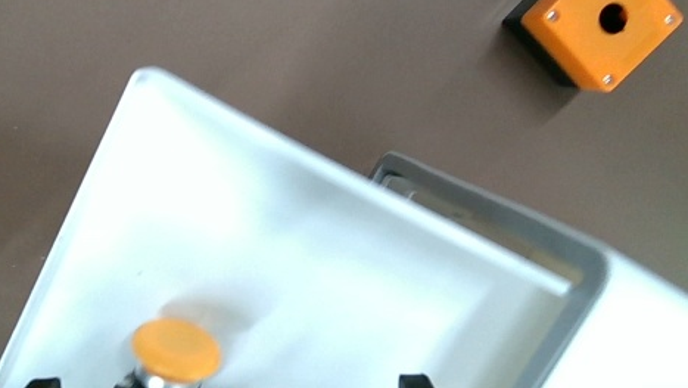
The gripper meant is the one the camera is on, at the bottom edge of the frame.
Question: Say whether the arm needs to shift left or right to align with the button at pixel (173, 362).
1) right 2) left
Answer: 2

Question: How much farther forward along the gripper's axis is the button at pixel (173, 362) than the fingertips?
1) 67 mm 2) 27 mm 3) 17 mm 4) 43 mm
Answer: 1

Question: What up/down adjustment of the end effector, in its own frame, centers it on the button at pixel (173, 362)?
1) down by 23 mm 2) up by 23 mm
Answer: 1

